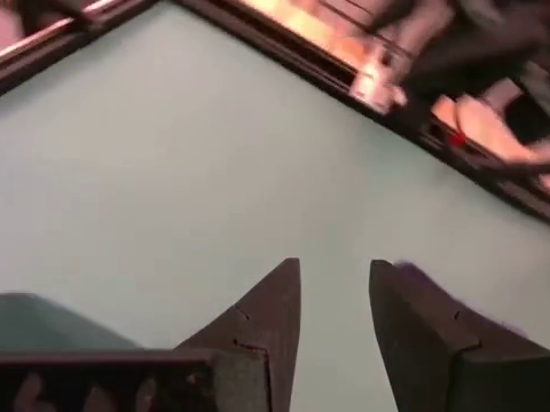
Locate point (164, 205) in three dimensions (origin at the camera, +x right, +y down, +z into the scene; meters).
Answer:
(-0.098, 0.000, 0.340)

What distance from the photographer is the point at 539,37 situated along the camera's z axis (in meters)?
0.19

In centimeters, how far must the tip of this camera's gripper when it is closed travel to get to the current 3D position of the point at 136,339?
21.6

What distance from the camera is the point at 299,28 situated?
0.56 meters

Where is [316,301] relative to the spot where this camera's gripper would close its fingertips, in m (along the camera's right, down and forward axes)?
(0.020, 0.067, 0.225)

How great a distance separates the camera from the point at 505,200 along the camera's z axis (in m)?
0.51

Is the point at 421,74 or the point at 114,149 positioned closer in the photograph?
the point at 421,74

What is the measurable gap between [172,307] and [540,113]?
0.29 meters

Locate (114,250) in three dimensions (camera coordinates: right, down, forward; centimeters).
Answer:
(-12.8, 3.5, 30.5)

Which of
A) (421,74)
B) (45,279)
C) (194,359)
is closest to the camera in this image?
(194,359)

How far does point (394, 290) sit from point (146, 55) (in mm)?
438

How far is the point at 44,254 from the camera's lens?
28.7 centimetres

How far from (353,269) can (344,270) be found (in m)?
0.01

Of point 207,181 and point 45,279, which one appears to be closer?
point 45,279

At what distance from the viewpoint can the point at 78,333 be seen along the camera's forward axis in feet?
0.77

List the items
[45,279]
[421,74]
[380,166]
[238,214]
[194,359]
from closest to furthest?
1. [194,359]
2. [421,74]
3. [45,279]
4. [238,214]
5. [380,166]

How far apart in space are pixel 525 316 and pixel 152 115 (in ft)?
1.54

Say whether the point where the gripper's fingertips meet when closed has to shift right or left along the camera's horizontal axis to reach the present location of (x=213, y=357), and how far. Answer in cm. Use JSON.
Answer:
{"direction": "left", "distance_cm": 2.4}

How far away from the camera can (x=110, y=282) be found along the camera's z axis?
0.29 metres

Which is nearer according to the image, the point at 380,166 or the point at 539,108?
the point at 539,108

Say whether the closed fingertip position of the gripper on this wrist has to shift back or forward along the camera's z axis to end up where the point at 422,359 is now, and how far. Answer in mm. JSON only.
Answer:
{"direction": "back", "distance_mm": 40}

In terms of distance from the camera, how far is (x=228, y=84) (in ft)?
1.49

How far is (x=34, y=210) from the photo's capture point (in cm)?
30.3

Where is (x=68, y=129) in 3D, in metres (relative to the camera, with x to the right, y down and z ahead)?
(-0.187, -0.069, 0.351)

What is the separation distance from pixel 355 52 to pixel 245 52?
19.1 centimetres

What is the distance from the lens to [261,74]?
1.587ft

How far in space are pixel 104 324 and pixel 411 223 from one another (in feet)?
1.07
